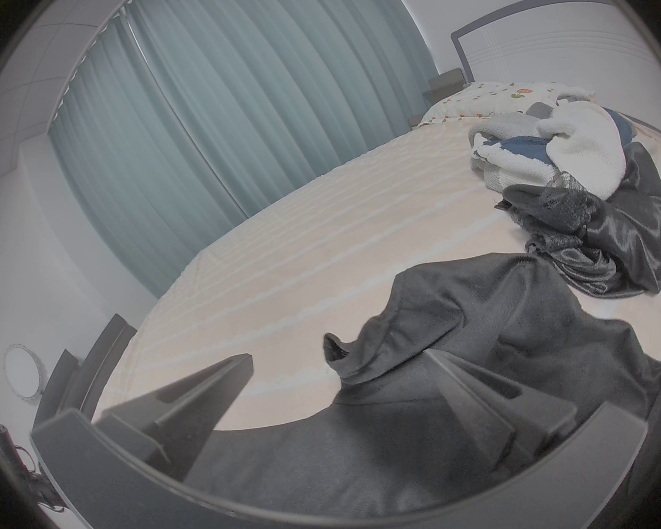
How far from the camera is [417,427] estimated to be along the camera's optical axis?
0.084 metres

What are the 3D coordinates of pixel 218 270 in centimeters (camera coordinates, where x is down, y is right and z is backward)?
(2.0, -35.9, -55.9)

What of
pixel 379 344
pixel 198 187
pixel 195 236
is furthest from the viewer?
pixel 195 236

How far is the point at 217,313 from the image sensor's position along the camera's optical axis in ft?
1.096

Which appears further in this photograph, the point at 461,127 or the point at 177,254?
the point at 177,254

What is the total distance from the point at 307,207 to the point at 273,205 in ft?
1.639

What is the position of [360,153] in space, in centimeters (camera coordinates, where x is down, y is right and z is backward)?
(-74.4, 19.9, -116.2)

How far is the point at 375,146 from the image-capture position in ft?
3.761

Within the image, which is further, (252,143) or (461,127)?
(252,143)

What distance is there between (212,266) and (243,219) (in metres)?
0.808

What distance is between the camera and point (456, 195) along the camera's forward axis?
0.242m

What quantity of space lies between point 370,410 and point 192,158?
1.577 meters

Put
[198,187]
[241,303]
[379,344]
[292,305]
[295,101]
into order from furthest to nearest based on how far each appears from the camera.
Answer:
[198,187] > [295,101] > [241,303] > [292,305] > [379,344]

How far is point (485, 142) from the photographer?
0.665 feet

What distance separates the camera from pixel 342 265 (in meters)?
0.255

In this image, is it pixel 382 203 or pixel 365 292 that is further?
pixel 382 203

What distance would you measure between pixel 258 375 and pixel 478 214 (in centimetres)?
31.2

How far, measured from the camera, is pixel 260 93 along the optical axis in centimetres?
87.8

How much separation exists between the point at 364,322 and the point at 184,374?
12.28 inches

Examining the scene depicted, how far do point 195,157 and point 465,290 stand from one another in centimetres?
155.7

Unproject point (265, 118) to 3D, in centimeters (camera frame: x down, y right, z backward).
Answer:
(-90.6, -40.6, -97.2)

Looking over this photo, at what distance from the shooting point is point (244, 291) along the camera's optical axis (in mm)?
344

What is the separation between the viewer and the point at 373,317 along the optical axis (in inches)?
6.36
